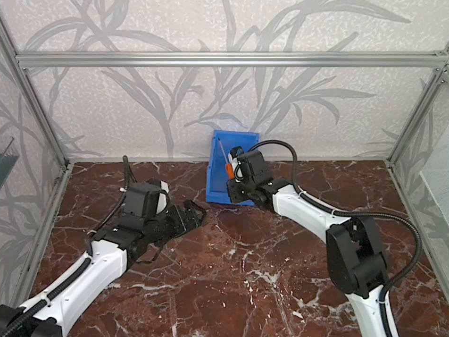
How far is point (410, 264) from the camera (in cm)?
57.5
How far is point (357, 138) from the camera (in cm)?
122.1
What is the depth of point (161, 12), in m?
0.887
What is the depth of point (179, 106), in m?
1.116
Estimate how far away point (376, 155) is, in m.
1.276
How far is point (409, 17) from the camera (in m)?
0.900
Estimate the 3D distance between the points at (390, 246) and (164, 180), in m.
0.741
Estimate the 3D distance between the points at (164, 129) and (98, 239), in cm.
64.9
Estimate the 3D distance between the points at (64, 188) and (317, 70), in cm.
89.6
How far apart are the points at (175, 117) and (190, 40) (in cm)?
26.4
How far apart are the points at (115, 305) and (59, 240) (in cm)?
28.1
